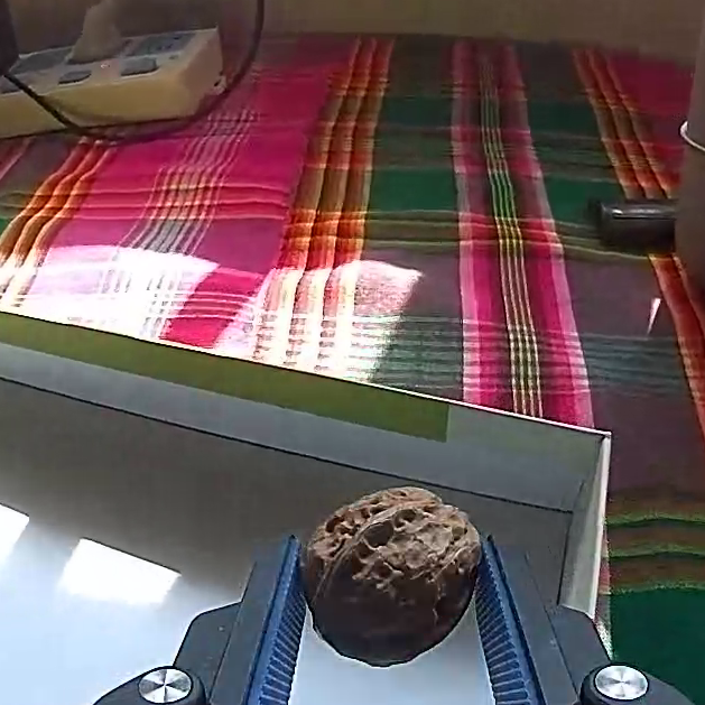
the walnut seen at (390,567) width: 2.8 centimetres
